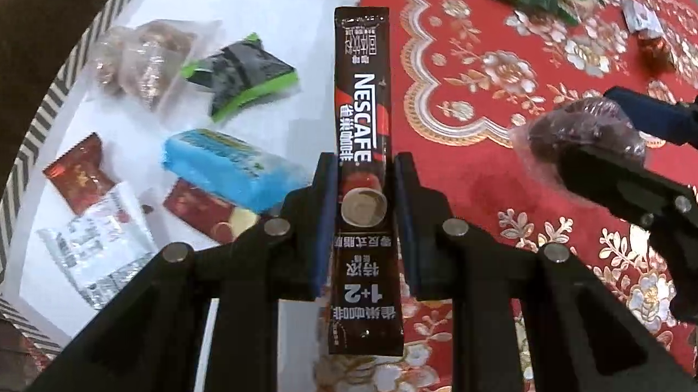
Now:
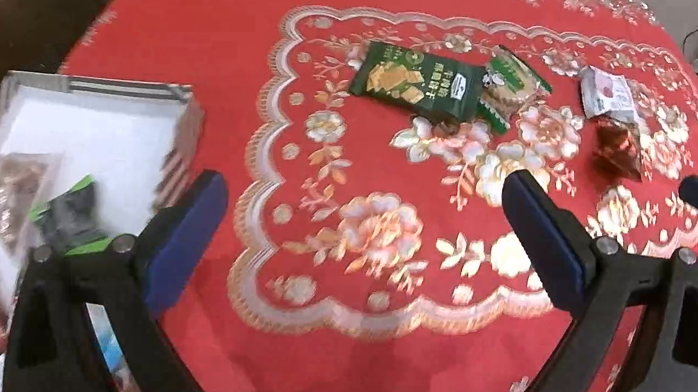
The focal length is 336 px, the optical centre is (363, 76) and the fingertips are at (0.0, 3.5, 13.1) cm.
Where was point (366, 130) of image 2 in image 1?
[485, 13]
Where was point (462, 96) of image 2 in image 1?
out of view
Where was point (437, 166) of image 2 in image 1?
[537, 40]
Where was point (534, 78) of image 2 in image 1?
out of view
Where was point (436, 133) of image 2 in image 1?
[531, 21]
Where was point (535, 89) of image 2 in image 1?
[593, 3]
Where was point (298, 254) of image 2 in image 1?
[457, 86]
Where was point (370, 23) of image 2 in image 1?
out of view
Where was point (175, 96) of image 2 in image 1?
out of view
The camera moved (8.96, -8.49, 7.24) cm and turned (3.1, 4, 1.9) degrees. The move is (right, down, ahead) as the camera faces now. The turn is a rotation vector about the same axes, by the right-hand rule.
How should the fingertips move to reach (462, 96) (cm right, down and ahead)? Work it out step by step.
Same point in image 1: out of view, so can't triangulate
Depth ≈ 24.2 cm
Right of the camera ≈ 7.3 cm
Down from the camera ≈ 1.5 cm
From the fingertips = (right, down, depth) − fingertips = (7.3, 1.5, 24.2) − (0.0, 3.5, 13.1) = (7.3, -2.0, 11.1) cm
Is that point where the fingertips would close? no
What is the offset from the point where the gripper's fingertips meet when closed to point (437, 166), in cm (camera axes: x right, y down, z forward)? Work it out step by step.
Same point in image 1: (537, 40)
Lens distortion: too large to triangulate
Depth ≈ 22.1 cm
Right of the camera ≈ 5.1 cm
Down from the camera ≈ 6.2 cm
From the fingertips = (right, down, depth) − fingertips = (5.1, 6.2, 22.1) − (0.0, 3.5, 13.1) = (5.1, 2.7, 9.0) cm
Is that point where the fingertips would close? no
